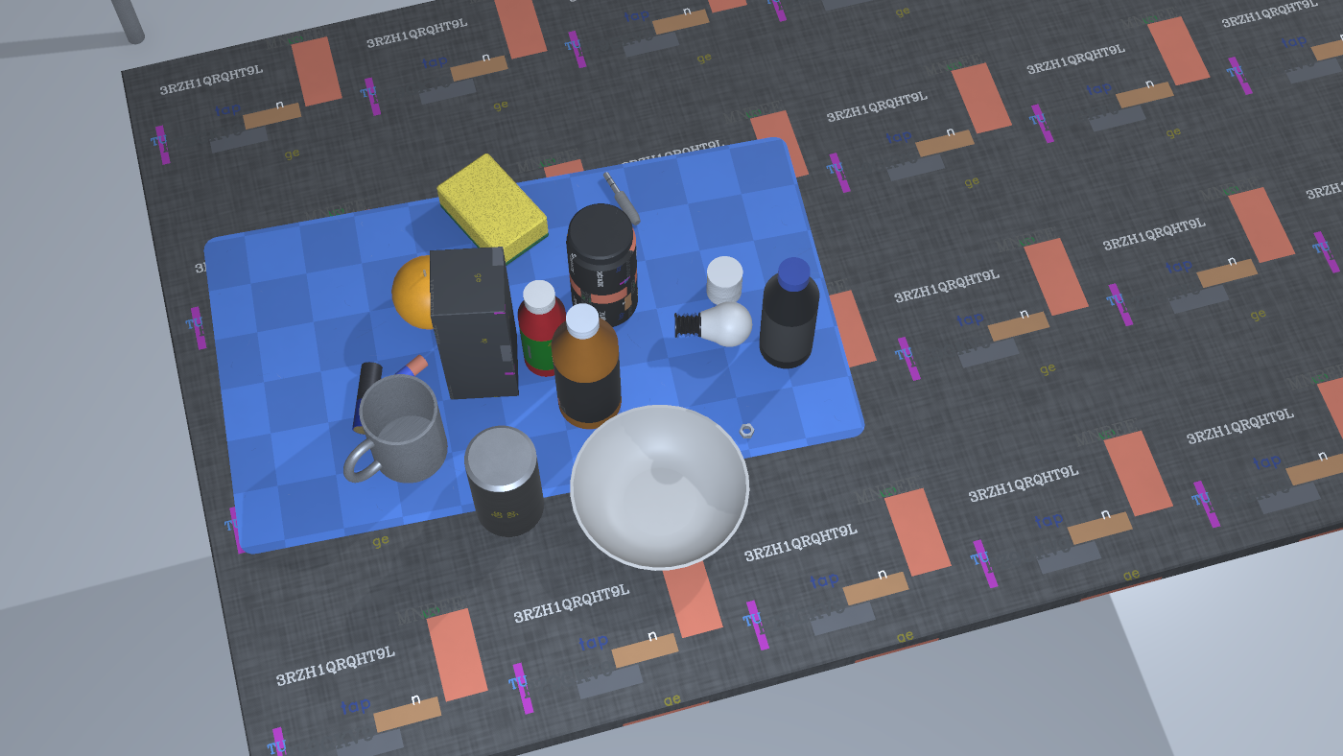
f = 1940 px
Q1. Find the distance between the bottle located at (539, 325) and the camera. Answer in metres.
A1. 1.84

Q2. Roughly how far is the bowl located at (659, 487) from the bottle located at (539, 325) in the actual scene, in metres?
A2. 0.20

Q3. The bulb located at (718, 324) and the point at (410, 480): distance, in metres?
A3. 0.34

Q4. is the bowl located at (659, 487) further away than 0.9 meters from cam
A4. Yes.

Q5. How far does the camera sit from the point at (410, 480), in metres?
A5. 1.88

